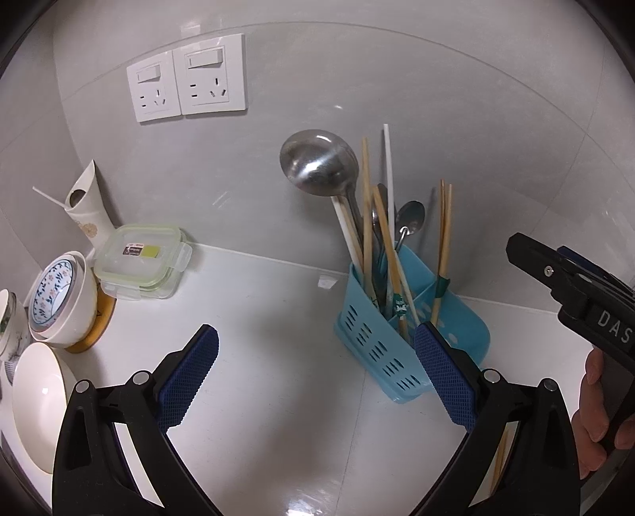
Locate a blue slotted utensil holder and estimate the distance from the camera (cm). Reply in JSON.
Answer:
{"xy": [397, 349], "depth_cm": 20.9}

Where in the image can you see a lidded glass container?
(143, 266)

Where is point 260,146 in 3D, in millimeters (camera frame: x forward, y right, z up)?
(248, -60, 128)

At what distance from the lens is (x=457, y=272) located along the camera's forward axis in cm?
33.2

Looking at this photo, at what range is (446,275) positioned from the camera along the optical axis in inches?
8.65

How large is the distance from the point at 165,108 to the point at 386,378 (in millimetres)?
423

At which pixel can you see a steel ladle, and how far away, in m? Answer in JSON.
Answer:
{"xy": [317, 162], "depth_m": 0.172}

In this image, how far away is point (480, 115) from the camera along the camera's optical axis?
16.3cm

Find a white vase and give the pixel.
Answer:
(85, 210)

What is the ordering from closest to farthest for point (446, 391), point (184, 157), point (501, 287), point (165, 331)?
point (446, 391)
point (184, 157)
point (165, 331)
point (501, 287)

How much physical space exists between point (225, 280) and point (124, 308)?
19.8 centimetres

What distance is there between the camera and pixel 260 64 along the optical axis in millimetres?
174

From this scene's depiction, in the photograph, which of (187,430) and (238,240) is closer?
(187,430)

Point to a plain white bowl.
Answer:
[35, 401]

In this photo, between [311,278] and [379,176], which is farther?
[311,278]

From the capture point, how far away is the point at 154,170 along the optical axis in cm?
29.6

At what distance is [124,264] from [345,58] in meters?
0.404

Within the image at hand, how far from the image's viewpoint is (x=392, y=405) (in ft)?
0.865

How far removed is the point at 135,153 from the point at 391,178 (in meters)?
0.366

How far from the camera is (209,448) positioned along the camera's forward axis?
0.213m

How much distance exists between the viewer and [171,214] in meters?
0.369

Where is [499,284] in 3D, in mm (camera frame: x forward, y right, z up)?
(328, 314, -40)
